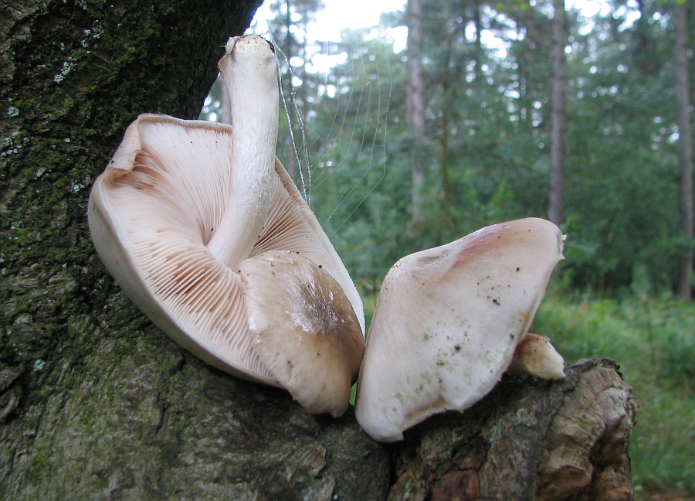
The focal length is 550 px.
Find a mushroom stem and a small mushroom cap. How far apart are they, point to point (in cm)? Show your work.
Mushroom stem: at (249, 144), depth ~ 18.9 cm
Small mushroom cap: at (452, 323), depth ~ 16.3 cm
Offset across the image ~ 8.7 cm
Depth offset = 18.9 - 16.3 = 2.6 cm
Total distance = sqrt(offset across the image**2 + depth offset**2) = sqrt(8.7**2 + 2.6**2) = 9.1 cm
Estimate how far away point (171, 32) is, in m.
0.208
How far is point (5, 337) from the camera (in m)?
0.163
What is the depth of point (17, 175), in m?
0.175
